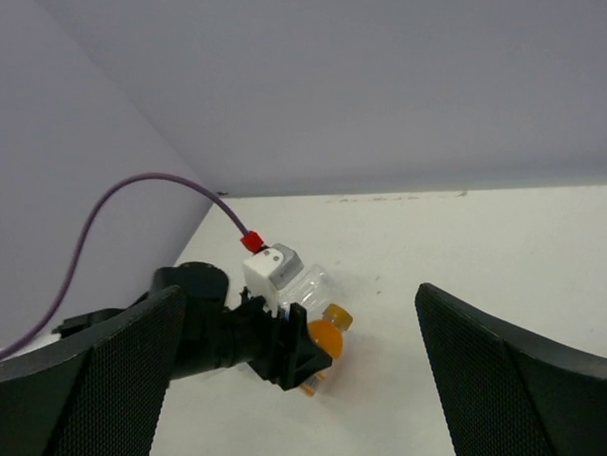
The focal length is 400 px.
From the camera, how far is the orange bottle located at (327,338)?
The orange bottle located at (327,338) sits about 51.5 cm away.
At what distance from the camera does the spot at pixel (219,89) appear?
76.5 cm from the camera.
How far off is the spot at pixel (187,59) from whoever took this picture?
It's about 73.6 cm away.
If I'm looking through this camera, how far away is the spot at pixel (518,351)?
Roughly 7.9 cm from the viewpoint.
Compute the depth of the spot at pixel (199,124) in camera coordinates.
The camera is 88.5 cm from the spot at pixel (199,124).
What's the camera depth reading for the spot at pixel (238,126)?
It's roughly 83.1 cm from the lens.
How far is the spot at pixel (263,166) from where the picture was taken?
The camera is 90.4 cm from the spot at pixel (263,166).
